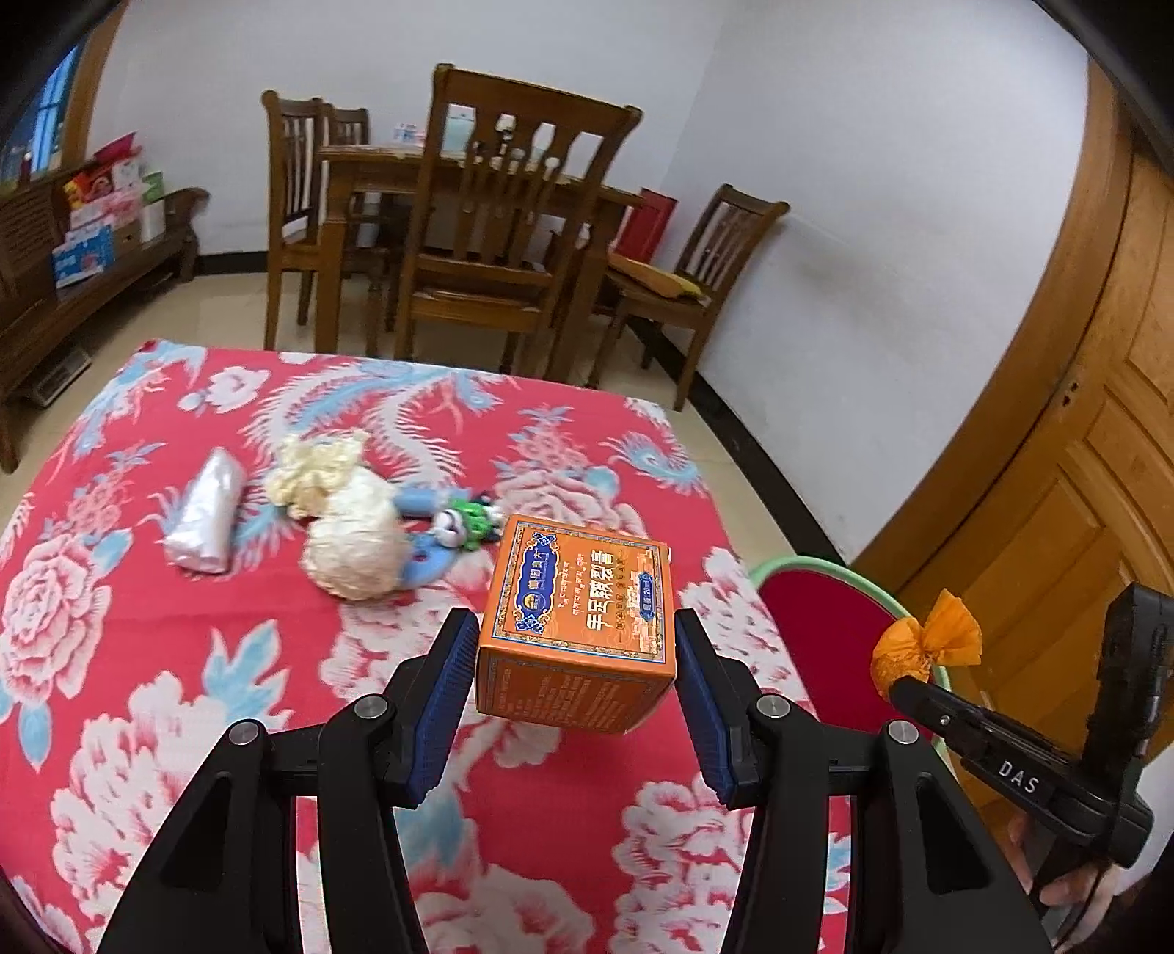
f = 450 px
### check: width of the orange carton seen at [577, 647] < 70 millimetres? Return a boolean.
True

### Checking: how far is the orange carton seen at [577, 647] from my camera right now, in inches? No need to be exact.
4 inches.

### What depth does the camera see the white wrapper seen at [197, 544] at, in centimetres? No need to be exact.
17 centimetres.

